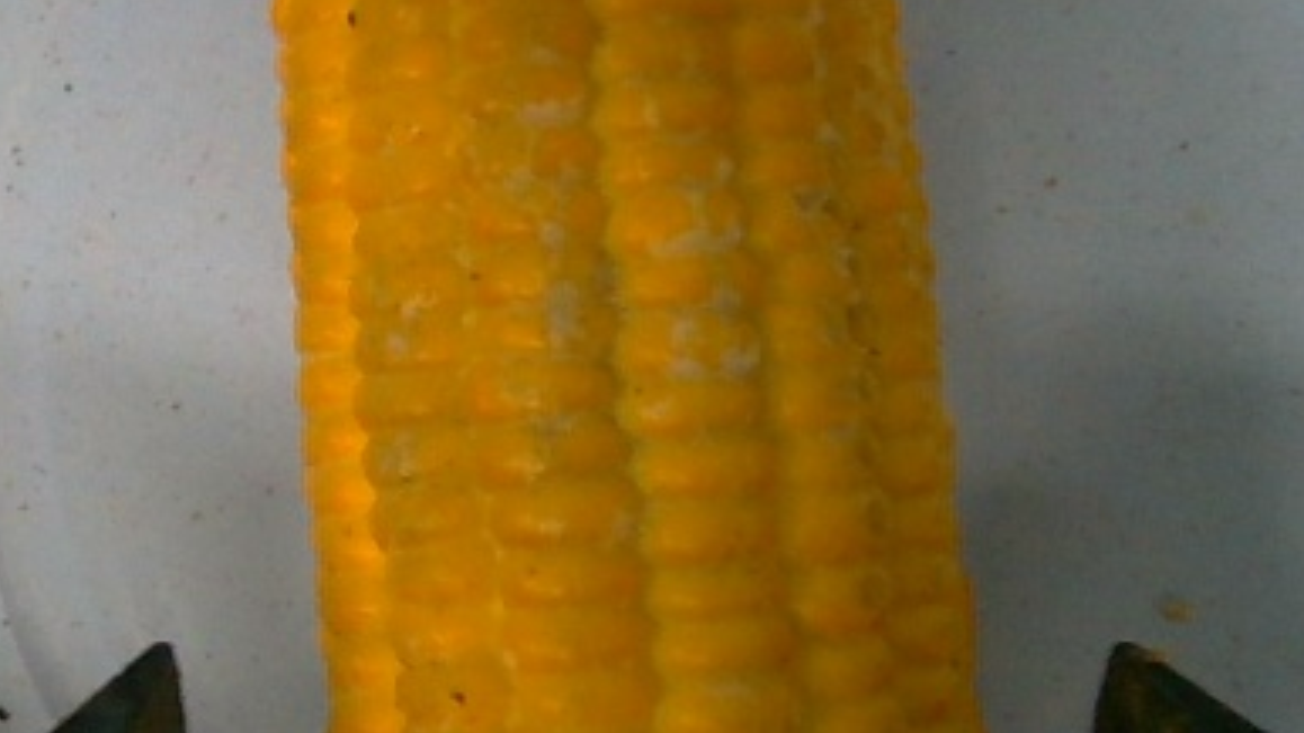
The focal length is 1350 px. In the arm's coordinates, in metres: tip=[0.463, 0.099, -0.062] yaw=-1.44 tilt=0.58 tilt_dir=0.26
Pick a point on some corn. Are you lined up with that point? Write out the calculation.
Corn: at (623, 400)
Going straight down, the gripper lands at: (610, 679)
Error right in the image ≈ 0.001 m
Error up in the image ≈ 0.020 m
Image right, in the arm's axes = (cos(yaw), sin(yaw)) = (cos(-1.44), sin(-1.44)) = (0.130, -0.991)
Image up, in the arm's axes = (-sin(yaw), cos(yaw)) = (0.991, 0.130)
Move = error right × image right + error up × image up = 0.001 × (0.130, -0.991) + 0.020 × (0.991, 0.130) = (0.020, 0.002) m
Goal = tip + move = (0.463, 0.099) + (0.020, 0.002) = (0.483, 0.101) m
Distance to move = √(0.020² + 0.002²) = 0.02010 m
Lined up (within 0.02 m)? 0.02010 ≥ 0.02, so no
